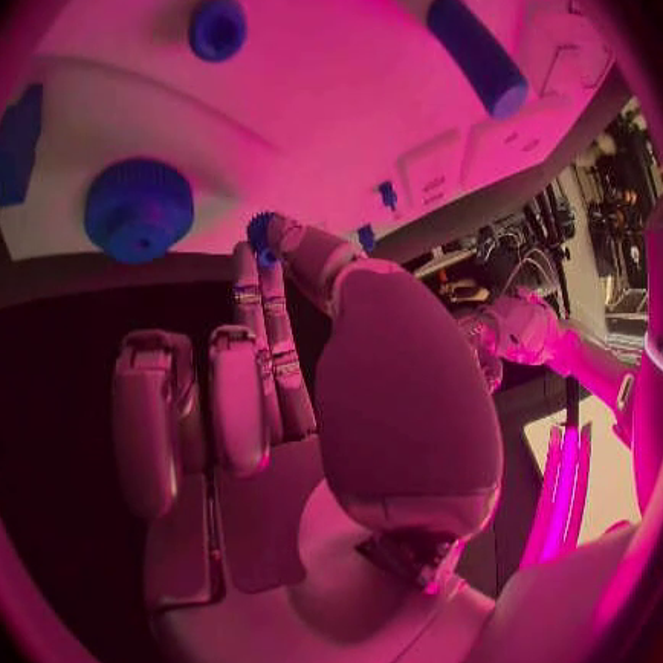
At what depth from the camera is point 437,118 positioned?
0.093 m

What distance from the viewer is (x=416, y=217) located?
271 mm

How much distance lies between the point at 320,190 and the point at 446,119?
0.328 ft

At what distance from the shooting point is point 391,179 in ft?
0.507

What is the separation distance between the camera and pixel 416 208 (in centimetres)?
22.7

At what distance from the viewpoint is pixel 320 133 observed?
0.281 feet

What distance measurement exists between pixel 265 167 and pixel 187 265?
0.417 feet

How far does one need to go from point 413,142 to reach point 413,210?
0.128 meters

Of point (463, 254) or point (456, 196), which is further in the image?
point (463, 254)

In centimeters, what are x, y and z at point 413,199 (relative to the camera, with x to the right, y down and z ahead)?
(8.8, -11.0, 19.0)

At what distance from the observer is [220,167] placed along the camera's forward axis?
8.3cm

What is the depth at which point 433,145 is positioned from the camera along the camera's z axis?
0.116 metres

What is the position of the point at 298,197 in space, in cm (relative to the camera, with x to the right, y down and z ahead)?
(-2.4, -8.0, 14.0)

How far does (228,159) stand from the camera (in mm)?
81

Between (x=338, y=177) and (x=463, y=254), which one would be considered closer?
(x=338, y=177)

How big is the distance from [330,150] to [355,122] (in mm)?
21

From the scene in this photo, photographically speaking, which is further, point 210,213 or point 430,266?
point 430,266

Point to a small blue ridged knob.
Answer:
[261, 232]
